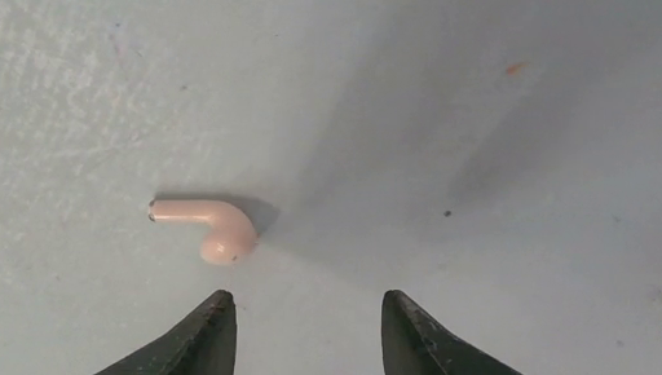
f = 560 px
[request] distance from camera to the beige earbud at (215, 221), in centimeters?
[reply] The camera is separated from the beige earbud at (215, 221) by 16.2 cm.
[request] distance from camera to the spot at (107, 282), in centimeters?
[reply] The camera is separated from the spot at (107, 282) by 17.3 cm.
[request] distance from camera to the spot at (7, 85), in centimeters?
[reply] The camera is separated from the spot at (7, 85) by 14.3 cm.
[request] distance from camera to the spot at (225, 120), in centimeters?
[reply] The camera is separated from the spot at (225, 120) by 14.9 cm.
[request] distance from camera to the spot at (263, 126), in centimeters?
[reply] The camera is separated from the spot at (263, 126) by 15.1 cm.
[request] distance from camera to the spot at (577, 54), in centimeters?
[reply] The camera is separated from the spot at (577, 54) by 14.5 cm.
